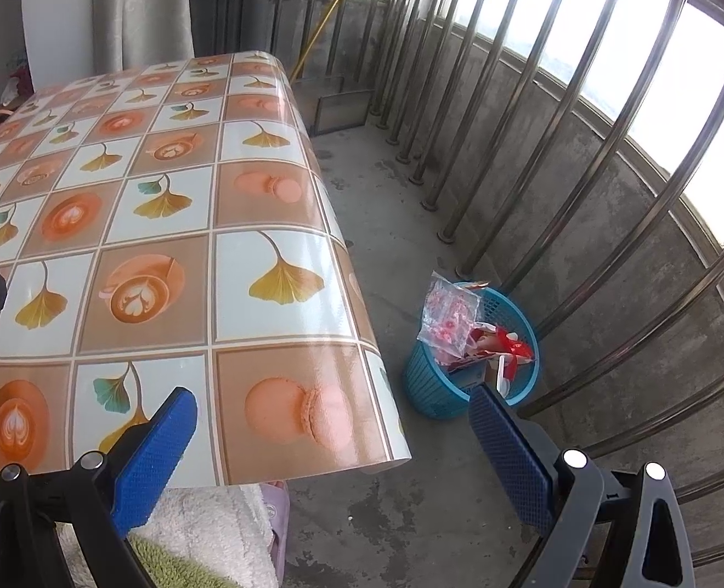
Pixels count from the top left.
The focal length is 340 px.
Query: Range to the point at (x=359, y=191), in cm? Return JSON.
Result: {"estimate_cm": 111.6}
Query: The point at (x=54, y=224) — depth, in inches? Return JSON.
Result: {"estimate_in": 8.2}
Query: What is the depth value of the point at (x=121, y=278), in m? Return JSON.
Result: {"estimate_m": 0.195}
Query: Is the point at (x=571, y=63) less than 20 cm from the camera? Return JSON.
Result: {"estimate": false}
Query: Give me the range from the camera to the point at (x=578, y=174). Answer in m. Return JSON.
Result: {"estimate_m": 0.669}
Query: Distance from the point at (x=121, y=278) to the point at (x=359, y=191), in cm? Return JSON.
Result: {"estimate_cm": 99.6}
